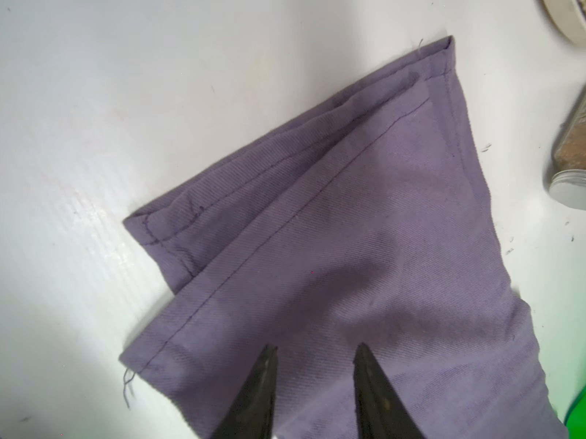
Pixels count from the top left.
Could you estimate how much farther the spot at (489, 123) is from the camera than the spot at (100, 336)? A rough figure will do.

5 cm

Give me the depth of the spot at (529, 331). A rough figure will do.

23 cm

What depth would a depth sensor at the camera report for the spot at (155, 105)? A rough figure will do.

12 cm

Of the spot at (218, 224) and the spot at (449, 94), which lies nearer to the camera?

The spot at (218, 224)

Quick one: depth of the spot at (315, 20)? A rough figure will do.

13 cm

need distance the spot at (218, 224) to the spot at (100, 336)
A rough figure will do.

7 cm

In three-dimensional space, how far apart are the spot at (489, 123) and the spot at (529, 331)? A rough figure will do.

20 cm

